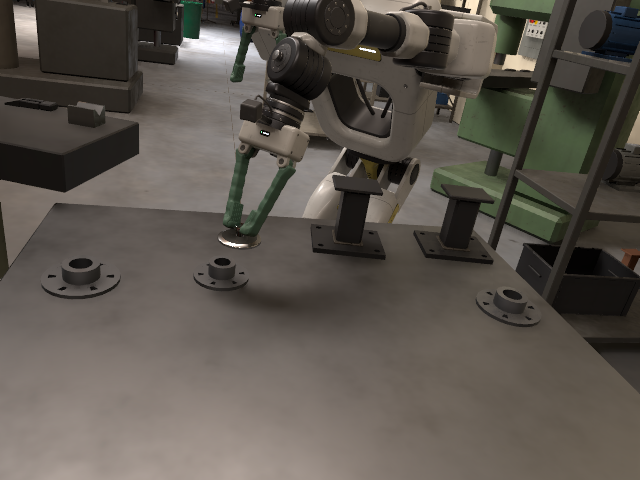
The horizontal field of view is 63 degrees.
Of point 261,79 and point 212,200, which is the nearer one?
point 212,200

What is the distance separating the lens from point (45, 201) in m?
3.029

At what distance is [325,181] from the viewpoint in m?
1.804

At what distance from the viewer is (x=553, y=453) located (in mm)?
605

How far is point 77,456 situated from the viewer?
1.671ft

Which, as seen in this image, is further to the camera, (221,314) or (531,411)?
(221,314)

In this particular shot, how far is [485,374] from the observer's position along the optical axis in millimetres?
721

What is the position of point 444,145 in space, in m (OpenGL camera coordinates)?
(1.377, 1.045, -5.752)

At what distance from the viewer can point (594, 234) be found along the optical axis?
12.705 feet

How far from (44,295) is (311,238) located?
1.583 feet

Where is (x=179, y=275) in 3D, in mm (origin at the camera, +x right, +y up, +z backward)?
(-226, -57, -838)

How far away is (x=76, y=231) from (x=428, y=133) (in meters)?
5.682

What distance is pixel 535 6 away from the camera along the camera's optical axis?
136.96 inches

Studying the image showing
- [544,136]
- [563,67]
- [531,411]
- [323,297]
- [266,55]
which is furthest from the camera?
[544,136]

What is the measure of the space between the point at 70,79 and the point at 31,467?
5.144 metres

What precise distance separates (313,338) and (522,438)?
0.293 metres

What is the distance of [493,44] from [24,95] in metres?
4.907

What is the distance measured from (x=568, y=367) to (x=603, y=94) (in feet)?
9.868

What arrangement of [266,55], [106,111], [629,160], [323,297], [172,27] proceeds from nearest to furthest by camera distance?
[323,297] → [266,55] → [629,160] → [106,111] → [172,27]

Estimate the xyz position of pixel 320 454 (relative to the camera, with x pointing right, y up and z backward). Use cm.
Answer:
(0.1, -22.9, -55.5)

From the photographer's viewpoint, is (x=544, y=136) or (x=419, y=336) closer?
(x=419, y=336)

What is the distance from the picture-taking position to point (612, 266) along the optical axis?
2.460 meters

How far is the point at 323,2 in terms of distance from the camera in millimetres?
726
